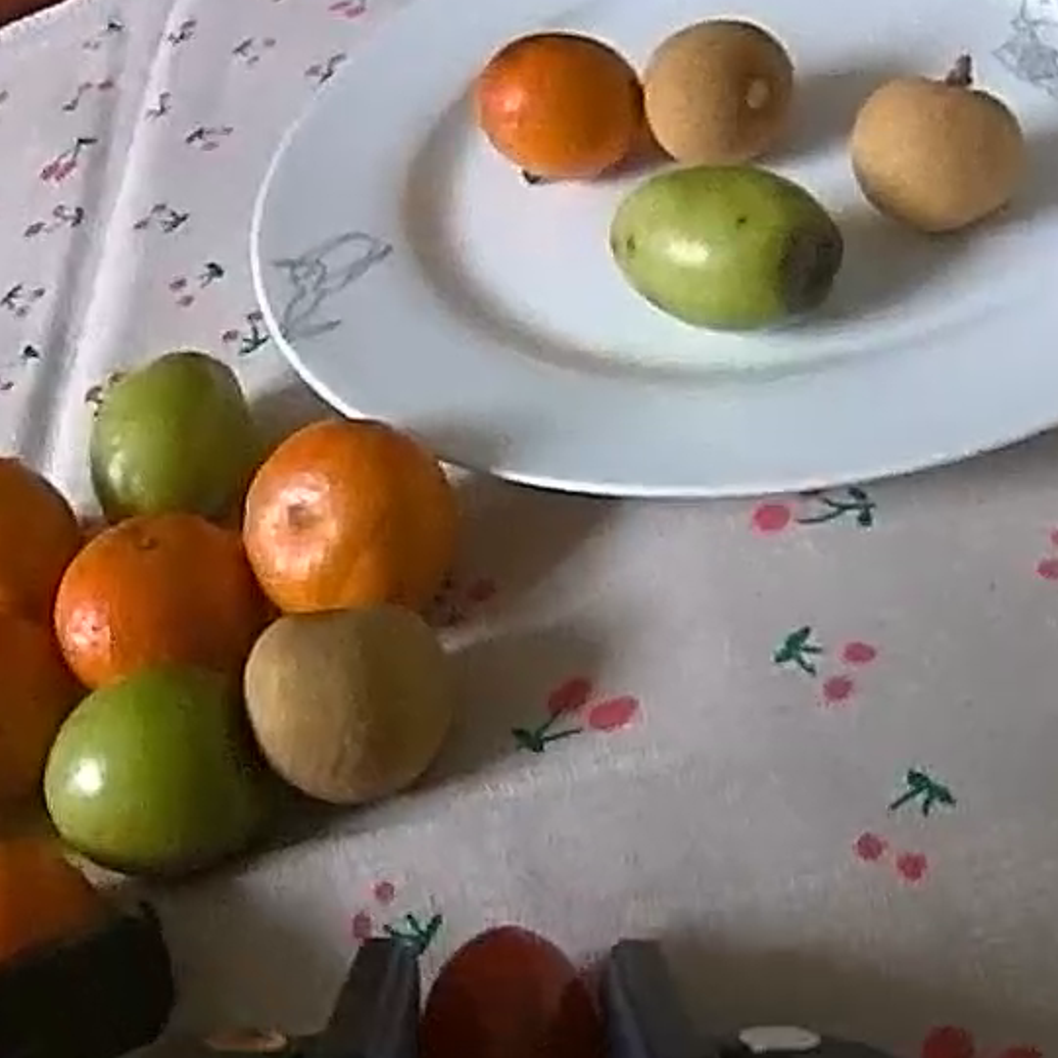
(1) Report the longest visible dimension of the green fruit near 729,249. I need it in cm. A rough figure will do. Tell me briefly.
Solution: I'd say 4 cm.
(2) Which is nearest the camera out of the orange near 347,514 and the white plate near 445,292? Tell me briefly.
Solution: Closer: the orange
